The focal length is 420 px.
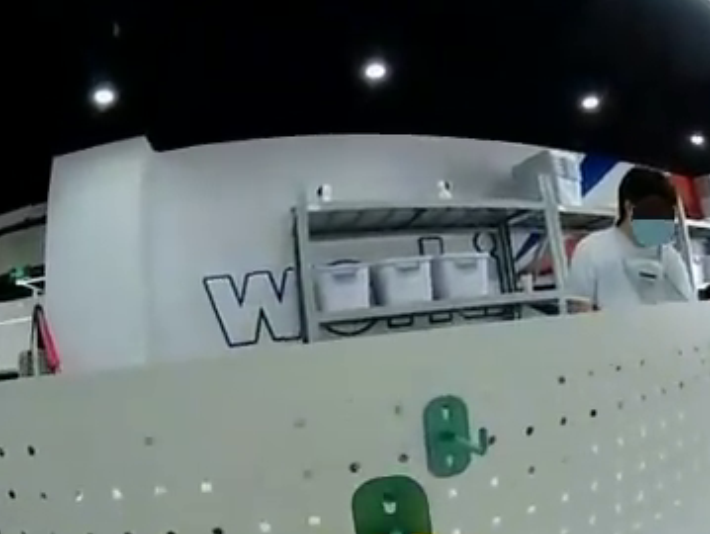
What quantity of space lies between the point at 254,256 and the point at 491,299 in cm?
146.8

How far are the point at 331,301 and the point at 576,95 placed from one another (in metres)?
2.588

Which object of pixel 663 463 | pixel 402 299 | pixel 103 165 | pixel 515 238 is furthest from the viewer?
pixel 515 238

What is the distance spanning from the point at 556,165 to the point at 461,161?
740 mm

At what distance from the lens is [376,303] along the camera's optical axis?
88.46 inches

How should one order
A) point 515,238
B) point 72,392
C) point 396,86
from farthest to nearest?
point 515,238 → point 396,86 → point 72,392

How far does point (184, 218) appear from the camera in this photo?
2574 millimetres

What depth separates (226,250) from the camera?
2587 millimetres

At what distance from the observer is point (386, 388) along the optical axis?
0.201 metres

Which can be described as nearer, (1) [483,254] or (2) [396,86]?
(1) [483,254]

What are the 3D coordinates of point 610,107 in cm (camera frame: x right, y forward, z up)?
(211.7, 294.5, 148.4)

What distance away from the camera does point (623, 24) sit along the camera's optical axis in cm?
207.0

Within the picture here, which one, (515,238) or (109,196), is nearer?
(109,196)

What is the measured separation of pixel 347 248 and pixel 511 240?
124.2 cm

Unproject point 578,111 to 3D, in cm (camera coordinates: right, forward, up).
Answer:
(183.4, 303.7, 140.9)

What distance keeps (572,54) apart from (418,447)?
3.187m

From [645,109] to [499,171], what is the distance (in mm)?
1603

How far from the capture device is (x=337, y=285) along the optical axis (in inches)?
84.21

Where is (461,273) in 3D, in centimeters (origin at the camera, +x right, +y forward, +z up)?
(57.5, 221.9, -3.0)

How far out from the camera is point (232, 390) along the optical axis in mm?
188

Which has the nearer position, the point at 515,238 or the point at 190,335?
the point at 190,335

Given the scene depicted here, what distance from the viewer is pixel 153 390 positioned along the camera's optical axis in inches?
7.13

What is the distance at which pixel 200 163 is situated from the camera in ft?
8.774
